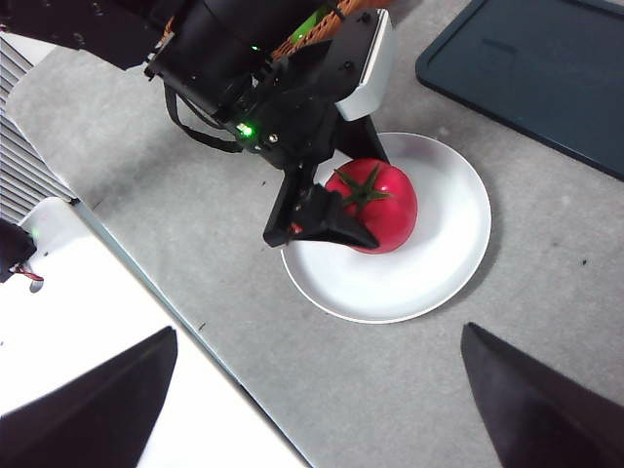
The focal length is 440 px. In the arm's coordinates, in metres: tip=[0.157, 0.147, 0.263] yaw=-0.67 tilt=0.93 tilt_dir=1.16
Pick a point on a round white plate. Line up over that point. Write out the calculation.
Round white plate: at (400, 285)
Where the gripper would land: (424, 427)
Gap right in the picture ≈ -0.007 m
Gap up in the picture ≈ 0.109 m
Picture right, in the arm's axes = (cos(yaw), sin(yaw)) = (cos(-0.67), sin(-0.67)) = (0.784, -0.621)
Picture up, in the arm's axes = (-sin(yaw), cos(yaw)) = (0.621, 0.784)
Move = gap right × picture right + gap up × picture up = -0.007 × (0.784, -0.621) + 0.109 × (0.621, 0.784) = (0.062, 0.090) m
Target = tip + move = (0.157, 0.147) + (0.062, 0.090) = (0.219, 0.237) m
Length of the move = √(0.062² + 0.090²) = 0.109 m
Already lined up (within 0.02 m)? 0.109 ≥ 0.02, so no
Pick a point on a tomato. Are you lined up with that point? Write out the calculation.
Tomato: at (377, 194)
Where the gripper would land: (424, 427)
Gap right in the picture ≈ -0.010 m
Gap up in the picture ≈ 0.157 m
Picture right, in the arm's axes = (cos(yaw), sin(yaw)) = (cos(-0.67), sin(-0.67)) = (0.784, -0.621)
Picture up, in the arm's axes = (-sin(yaw), cos(yaw)) = (0.621, 0.784)
Move = gap right × picture right + gap up × picture up = -0.010 × (0.784, -0.621) + 0.157 × (0.621, 0.784) = (0.090, 0.129) m
Target = tip + move = (0.157, 0.147) + (0.090, 0.129) = (0.247, 0.276) m
Length of the move = √(0.090² + 0.129²) = 0.157 m
Lined up (within 0.02 m)? 0.157 ≥ 0.02, so no
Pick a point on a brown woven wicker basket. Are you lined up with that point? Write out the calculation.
Brown woven wicker basket: at (328, 26)
Where the gripper would land: (424, 427)
Gap right in the picture ≈ -0.049 m
Gap up in the picture ≈ 0.369 m
Picture right, in the arm's axes = (cos(yaw), sin(yaw)) = (cos(-0.67), sin(-0.67)) = (0.784, -0.621)
Picture up, in the arm's axes = (-sin(yaw), cos(yaw)) = (0.621, 0.784)
Move = gap right × picture right + gap up × picture up = -0.049 × (0.784, -0.621) + 0.369 × (0.621, 0.784) = (0.191, 0.320) m
Target = tip + move = (0.157, 0.147) + (0.191, 0.320) = (0.348, 0.467) m
Length of the move = √(0.191² + 0.320²) = 0.373 m
Lined up (within 0.02 m)? 0.373 ≥ 0.02, so no
